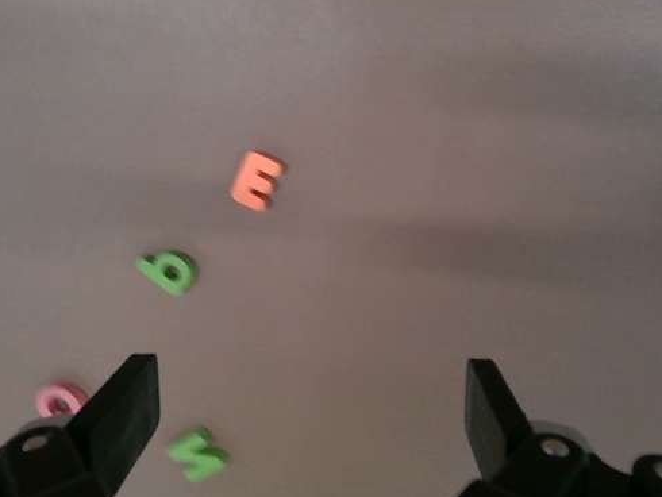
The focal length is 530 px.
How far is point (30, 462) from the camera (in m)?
0.10
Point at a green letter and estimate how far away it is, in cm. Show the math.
Position in the image: (168, 270)
Edge pixels: (153, 254), (191, 284)
Size in the image = sqrt((191 - 153)**2 + (284 - 254)**2) = 48 px
True size ~ 3.1 cm
Distance = focal length * true size / size in the image = 530 * 3.1 / 48 = 34.2 cm
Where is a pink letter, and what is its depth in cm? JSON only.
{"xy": [62, 400], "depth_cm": 36.3}
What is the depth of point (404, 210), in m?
0.30
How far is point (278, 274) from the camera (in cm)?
32.0
